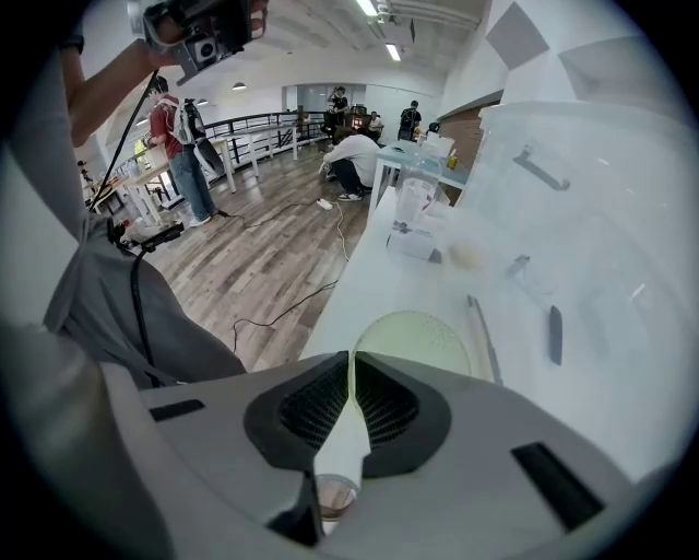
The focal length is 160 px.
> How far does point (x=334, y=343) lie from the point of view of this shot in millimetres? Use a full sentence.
From the viewpoint of this photo, point (x=334, y=343) is 196 millimetres away.
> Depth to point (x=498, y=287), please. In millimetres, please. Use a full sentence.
Measured from the camera, point (x=498, y=287) is 283 millimetres away.
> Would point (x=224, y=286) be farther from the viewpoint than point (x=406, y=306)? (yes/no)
Yes.
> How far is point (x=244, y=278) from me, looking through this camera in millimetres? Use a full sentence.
The distance between the camera and point (x=244, y=278) comes out to 1144 millimetres.
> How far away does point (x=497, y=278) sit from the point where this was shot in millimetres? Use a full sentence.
From the viewpoint of this photo, point (x=497, y=278) is 299 millimetres away.
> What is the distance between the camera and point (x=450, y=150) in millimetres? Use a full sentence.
In this image, the depth of point (x=450, y=150) is roughly 1241 millimetres.
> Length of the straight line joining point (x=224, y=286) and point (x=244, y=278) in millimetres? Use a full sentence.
Point (x=224, y=286) and point (x=244, y=278) are 168 millimetres apart.
